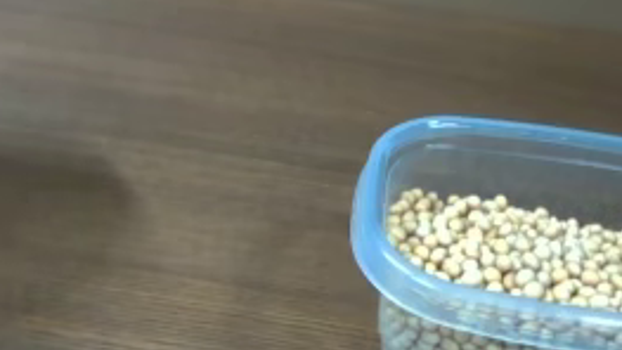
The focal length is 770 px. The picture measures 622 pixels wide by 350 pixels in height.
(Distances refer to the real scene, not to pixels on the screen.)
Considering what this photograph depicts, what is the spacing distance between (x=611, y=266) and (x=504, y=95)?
0.719ft

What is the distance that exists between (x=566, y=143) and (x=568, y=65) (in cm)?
24.4

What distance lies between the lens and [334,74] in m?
0.512

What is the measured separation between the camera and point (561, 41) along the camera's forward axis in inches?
22.82

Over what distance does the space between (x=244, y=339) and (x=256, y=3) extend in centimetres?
33.8

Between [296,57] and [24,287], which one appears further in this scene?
[296,57]

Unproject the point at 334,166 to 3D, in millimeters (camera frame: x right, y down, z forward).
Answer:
(13, -4, 425)

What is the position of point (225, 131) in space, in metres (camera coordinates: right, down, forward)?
(-0.049, -0.024, 0.446)

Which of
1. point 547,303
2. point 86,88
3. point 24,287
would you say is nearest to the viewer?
point 547,303

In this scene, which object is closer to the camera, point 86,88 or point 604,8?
point 86,88

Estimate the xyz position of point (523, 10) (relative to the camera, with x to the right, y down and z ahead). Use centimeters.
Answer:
(16.5, -12.6, 60.3)

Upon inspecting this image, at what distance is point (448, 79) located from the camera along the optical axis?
518mm

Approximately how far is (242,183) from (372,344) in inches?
4.94

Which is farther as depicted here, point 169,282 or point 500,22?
point 500,22

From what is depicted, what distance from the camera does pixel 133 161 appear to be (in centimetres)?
41.5

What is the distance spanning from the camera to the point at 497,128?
1.079ft

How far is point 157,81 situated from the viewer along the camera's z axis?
48.6 centimetres

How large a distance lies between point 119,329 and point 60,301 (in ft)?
0.103

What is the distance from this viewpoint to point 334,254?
36.6 cm

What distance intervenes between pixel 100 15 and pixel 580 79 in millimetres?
338

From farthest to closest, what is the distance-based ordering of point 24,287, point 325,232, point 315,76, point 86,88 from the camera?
point 315,76 > point 86,88 > point 325,232 > point 24,287

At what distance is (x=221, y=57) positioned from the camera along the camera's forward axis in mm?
518

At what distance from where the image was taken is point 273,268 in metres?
0.354
